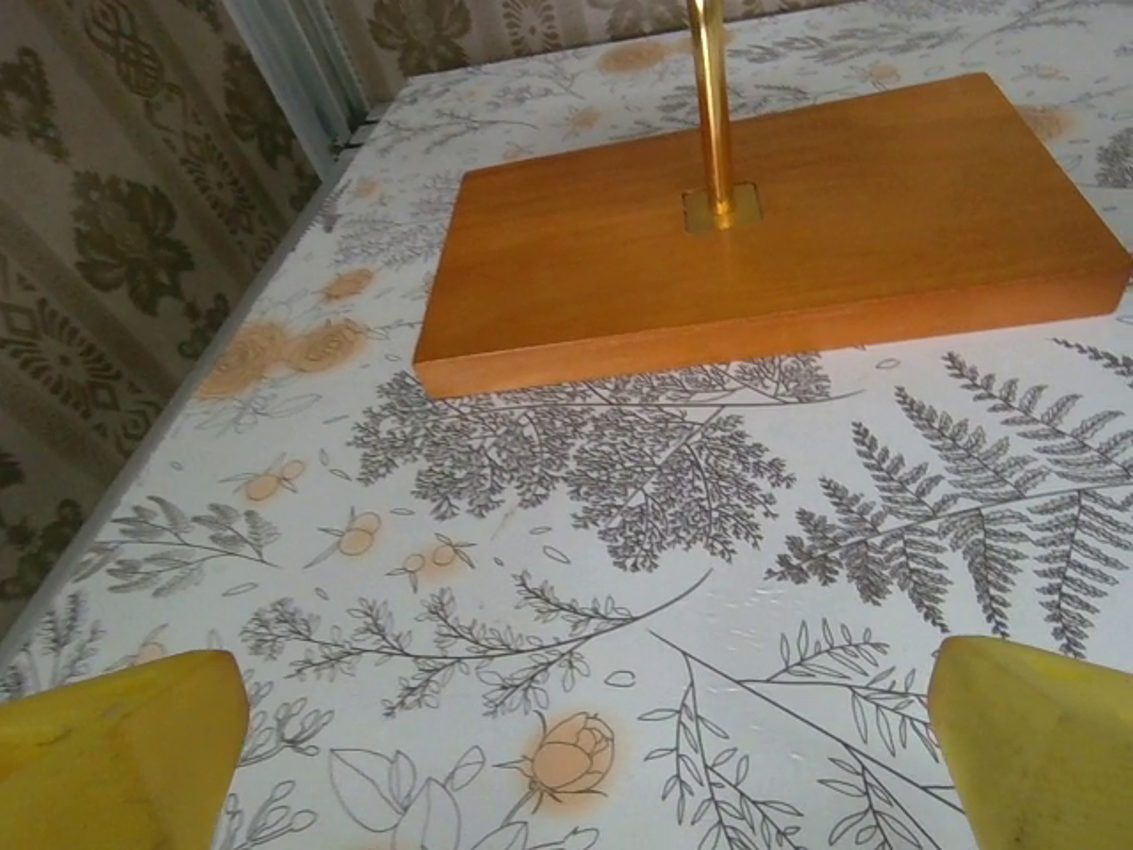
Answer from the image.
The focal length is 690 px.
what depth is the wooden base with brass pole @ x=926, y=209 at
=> Looks like 21.8 cm.
